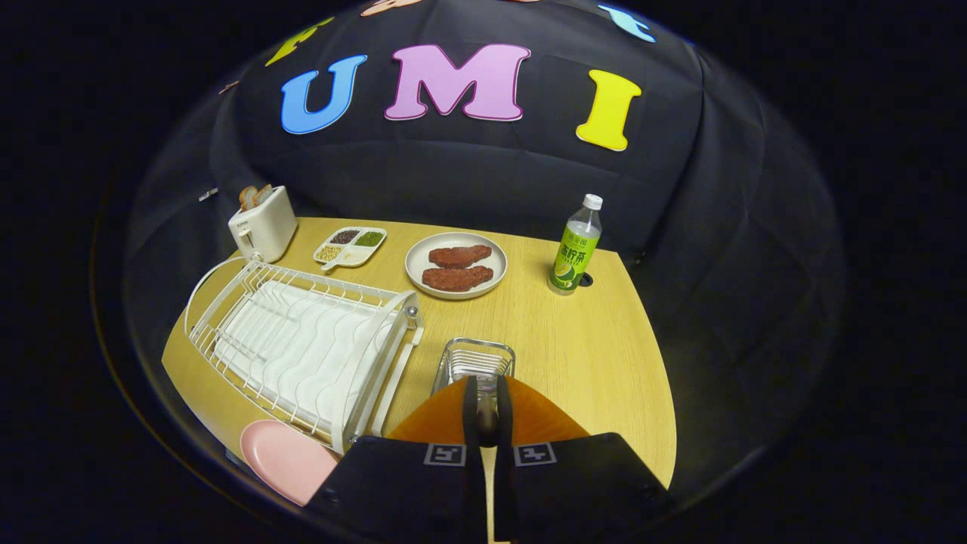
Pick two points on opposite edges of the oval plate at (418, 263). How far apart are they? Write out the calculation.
Physical size ≈ 19.7 cm
Edges: (405, 265), (506, 265)
Apparent size = 506 - 405 = 101 px
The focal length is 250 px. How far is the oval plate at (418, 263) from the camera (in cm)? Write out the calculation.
Distance = focal length · physical size / apparent size = 250 · 19.7 / 101 = 48.8 cm
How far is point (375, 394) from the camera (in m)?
0.26
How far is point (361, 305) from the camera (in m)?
0.37
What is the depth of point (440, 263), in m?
0.47
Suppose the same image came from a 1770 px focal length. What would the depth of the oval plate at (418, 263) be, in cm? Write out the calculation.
Distance = focal length · physical size / apparent size = 1770 · 19.7 / 101 = 345.2 cm
